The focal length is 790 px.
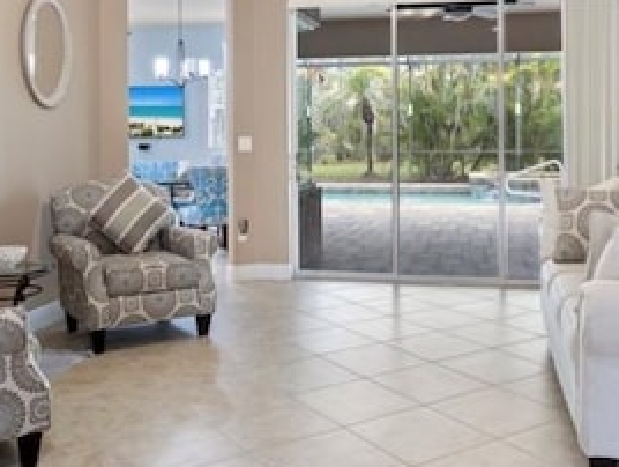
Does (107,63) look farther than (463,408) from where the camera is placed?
Yes

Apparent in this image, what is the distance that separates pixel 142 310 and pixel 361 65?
9.52ft

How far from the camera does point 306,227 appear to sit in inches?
268

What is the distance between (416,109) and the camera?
6.51 meters

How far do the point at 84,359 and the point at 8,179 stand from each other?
47.1 inches

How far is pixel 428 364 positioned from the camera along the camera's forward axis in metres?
4.39

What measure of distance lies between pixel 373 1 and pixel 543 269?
2746 mm

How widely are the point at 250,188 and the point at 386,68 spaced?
1506 mm

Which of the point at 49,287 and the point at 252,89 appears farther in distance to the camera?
the point at 252,89

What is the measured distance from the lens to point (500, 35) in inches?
241

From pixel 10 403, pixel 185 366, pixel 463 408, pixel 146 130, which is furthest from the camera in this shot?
pixel 146 130

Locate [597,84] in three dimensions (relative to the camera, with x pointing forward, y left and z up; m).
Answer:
(5.98, -2.21, 1.15)

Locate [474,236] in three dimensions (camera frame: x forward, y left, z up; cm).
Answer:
(669, -138, -1)

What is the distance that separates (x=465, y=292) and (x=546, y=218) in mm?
1559

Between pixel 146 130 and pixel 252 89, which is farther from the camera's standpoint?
pixel 146 130

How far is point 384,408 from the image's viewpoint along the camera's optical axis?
12.3ft

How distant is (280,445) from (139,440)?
586 millimetres

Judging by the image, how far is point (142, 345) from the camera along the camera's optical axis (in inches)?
191

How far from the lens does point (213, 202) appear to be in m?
8.66

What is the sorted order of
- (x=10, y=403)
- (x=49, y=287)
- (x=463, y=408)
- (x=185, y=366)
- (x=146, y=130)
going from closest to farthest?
(x=10, y=403), (x=463, y=408), (x=185, y=366), (x=49, y=287), (x=146, y=130)

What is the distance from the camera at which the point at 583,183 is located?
609 centimetres

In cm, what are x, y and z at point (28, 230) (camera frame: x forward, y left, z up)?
(508, 178, 4)

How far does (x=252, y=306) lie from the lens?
19.0 feet
